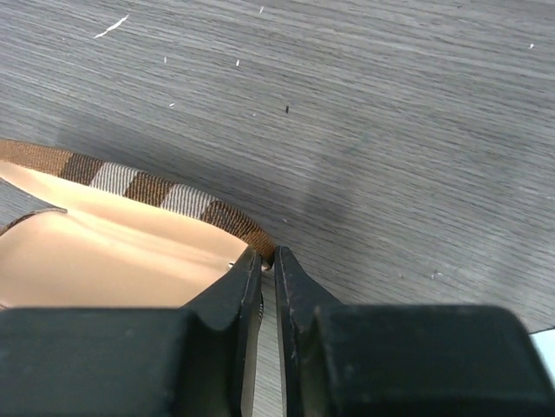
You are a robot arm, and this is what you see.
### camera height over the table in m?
0.16 metres

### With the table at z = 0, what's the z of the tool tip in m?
0.02 metres

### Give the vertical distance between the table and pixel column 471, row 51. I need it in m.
0.00 metres

